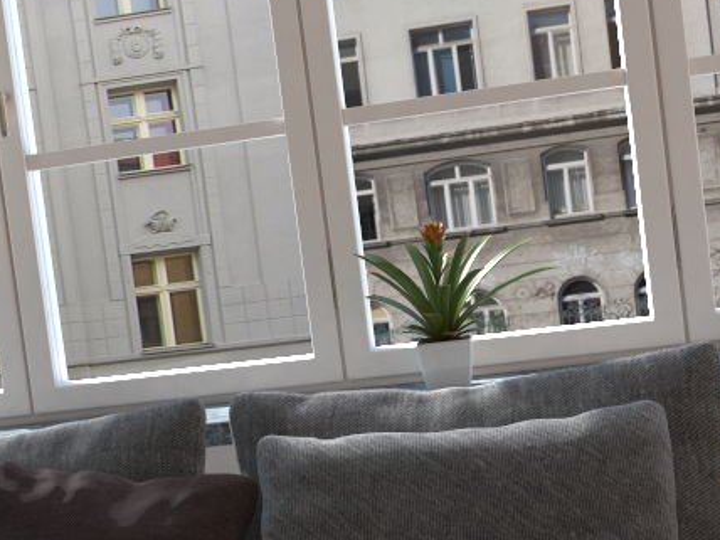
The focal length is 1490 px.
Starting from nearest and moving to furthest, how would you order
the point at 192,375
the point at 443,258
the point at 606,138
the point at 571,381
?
the point at 571,381, the point at 443,258, the point at 192,375, the point at 606,138

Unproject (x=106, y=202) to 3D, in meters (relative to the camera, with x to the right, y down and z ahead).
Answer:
(-10.41, -2.78, 60.71)

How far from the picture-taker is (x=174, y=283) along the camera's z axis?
6030 cm

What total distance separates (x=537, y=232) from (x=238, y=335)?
12.5 metres

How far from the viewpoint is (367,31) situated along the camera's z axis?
59260 millimetres

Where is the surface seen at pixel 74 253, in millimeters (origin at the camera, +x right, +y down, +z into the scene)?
(-11801, -707, 60926)

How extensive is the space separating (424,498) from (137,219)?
59.0m

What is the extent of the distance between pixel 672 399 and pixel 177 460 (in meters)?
0.82

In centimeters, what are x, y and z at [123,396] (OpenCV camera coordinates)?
(-51, 27, 315)

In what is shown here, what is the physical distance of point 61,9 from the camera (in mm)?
60458

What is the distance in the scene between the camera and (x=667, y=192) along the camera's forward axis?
301cm

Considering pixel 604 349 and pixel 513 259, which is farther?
pixel 513 259

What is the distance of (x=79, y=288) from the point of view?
200 feet

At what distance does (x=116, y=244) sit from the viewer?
199ft

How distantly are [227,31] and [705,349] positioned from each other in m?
58.1

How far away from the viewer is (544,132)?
189ft

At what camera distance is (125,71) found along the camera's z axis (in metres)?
60.3

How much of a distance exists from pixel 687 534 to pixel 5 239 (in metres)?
1.58

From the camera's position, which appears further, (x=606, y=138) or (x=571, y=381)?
(x=606, y=138)

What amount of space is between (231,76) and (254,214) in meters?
5.58

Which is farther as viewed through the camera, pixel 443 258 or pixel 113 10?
pixel 113 10

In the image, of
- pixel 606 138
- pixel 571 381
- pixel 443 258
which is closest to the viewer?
pixel 571 381

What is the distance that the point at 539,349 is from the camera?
10.0 ft
